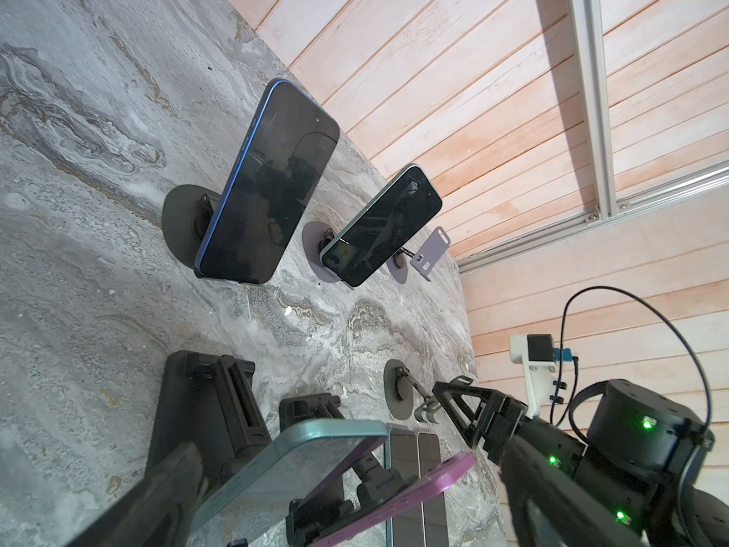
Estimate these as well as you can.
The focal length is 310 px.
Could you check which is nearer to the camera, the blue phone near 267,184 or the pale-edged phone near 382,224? the blue phone
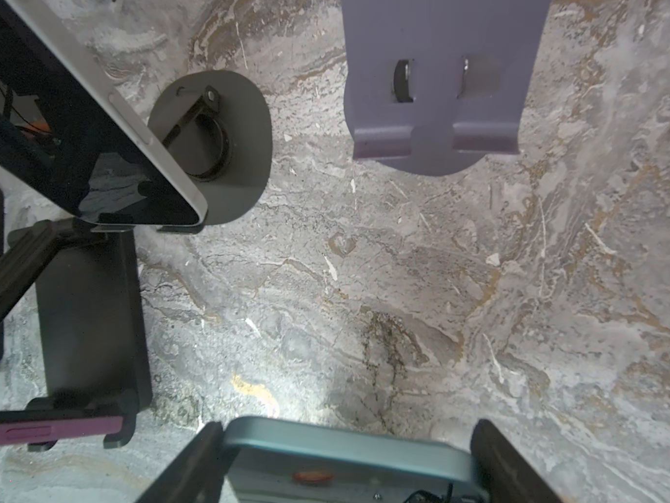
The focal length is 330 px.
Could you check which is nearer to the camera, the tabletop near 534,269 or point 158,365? the tabletop near 534,269
